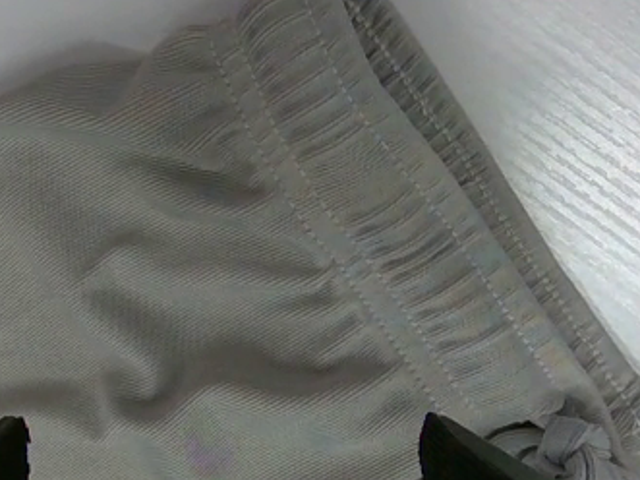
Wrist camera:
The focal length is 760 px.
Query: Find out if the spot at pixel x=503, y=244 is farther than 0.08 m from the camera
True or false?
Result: true
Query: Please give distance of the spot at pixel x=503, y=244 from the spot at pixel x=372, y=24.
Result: 0.059 m
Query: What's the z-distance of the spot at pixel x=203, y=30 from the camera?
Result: 0.176 m
